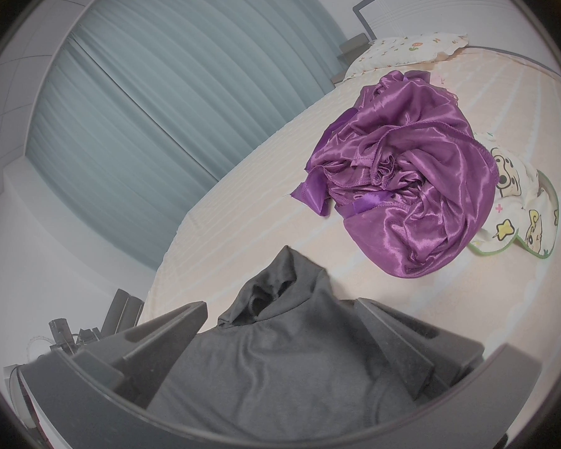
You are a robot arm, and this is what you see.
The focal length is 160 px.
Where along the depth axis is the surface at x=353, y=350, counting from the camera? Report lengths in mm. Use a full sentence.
The surface at x=353, y=350 sits 115mm from the camera.

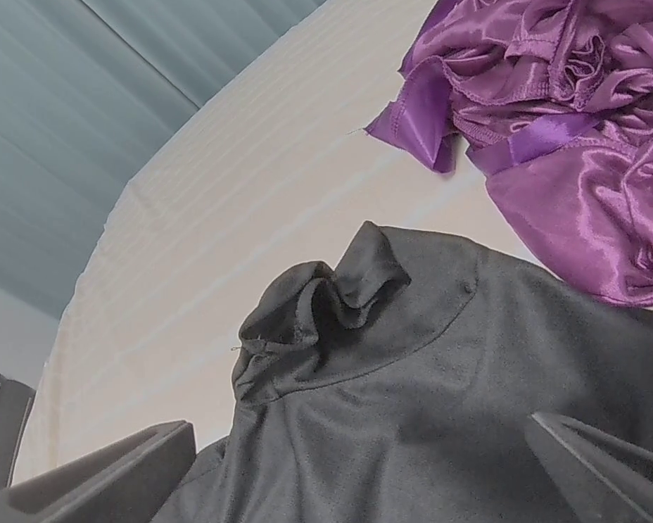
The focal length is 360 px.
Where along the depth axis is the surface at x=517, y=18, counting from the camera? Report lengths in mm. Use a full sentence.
The surface at x=517, y=18 sits 157mm from the camera.

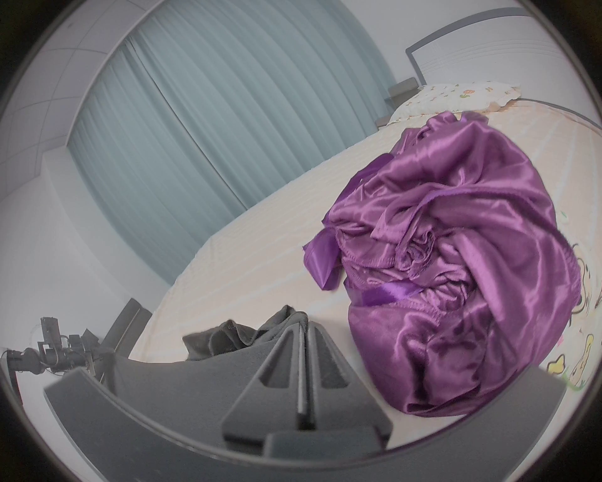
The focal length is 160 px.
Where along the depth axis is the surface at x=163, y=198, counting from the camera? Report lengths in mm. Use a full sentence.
The surface at x=163, y=198 sits 1304mm from the camera.

